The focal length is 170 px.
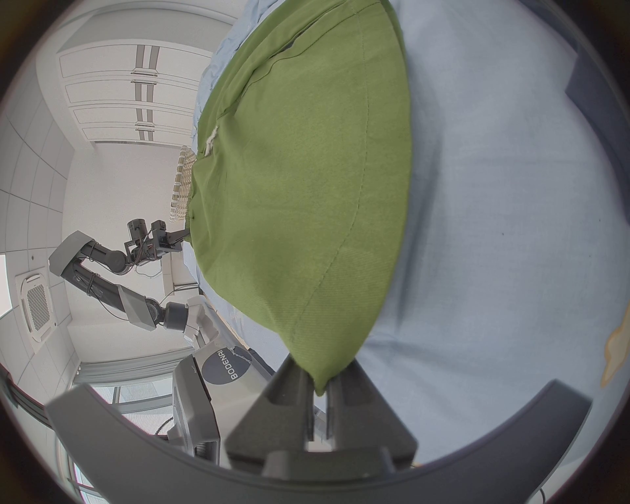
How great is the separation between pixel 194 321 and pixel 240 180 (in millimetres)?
428

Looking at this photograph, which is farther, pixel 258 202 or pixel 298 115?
pixel 258 202

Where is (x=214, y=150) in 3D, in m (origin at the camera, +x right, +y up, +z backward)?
(-0.152, 0.155, -0.212)

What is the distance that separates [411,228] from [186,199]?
0.592 m

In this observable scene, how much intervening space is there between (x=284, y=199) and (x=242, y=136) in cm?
11.4

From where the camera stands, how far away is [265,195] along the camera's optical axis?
122mm

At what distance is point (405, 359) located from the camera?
2.59 inches

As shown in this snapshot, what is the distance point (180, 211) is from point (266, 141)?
1.687 feet

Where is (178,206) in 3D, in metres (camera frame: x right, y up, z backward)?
(-0.421, 0.143, -0.431)

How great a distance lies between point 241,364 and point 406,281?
24.3 cm

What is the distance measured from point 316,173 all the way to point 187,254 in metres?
0.937

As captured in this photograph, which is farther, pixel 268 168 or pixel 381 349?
pixel 268 168

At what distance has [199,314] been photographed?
38.8 cm

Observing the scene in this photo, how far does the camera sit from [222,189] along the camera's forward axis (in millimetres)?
193

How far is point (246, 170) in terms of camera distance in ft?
0.452

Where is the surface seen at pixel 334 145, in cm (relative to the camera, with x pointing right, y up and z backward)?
(1.2, 6.0, -8.6)

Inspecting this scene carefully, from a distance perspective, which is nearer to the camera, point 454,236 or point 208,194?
point 454,236

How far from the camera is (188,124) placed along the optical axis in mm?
1335

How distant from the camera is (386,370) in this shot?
0.239 feet

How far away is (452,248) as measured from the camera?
53 mm

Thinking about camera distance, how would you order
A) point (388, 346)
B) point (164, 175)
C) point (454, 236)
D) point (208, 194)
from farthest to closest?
point (164, 175) > point (208, 194) > point (388, 346) > point (454, 236)

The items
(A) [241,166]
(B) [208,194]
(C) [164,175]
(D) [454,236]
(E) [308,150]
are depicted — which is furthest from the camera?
(C) [164,175]

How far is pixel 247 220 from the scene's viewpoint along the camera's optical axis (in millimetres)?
139
